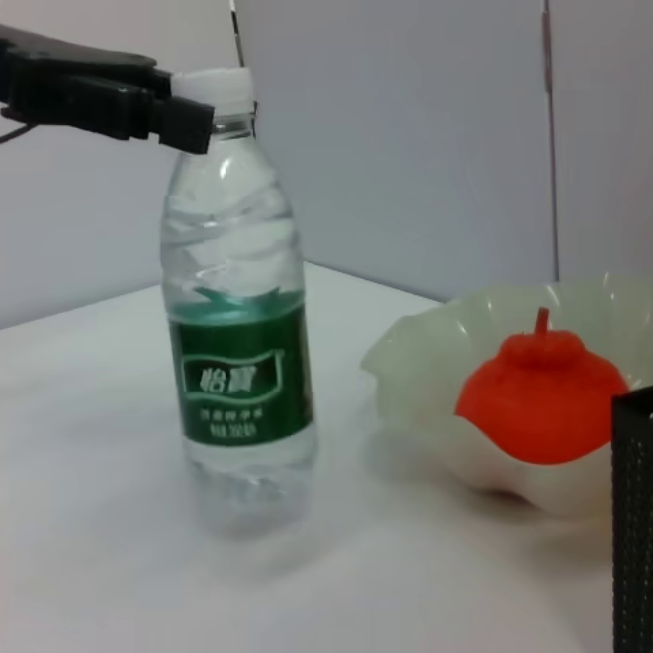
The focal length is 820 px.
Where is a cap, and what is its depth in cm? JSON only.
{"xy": [225, 89], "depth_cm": 34.3}
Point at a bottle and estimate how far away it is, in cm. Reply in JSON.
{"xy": [231, 257], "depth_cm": 34.6}
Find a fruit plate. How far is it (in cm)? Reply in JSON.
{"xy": [642, 325], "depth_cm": 48.2}
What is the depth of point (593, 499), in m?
0.351
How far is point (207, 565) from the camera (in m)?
0.388
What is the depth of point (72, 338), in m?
0.736
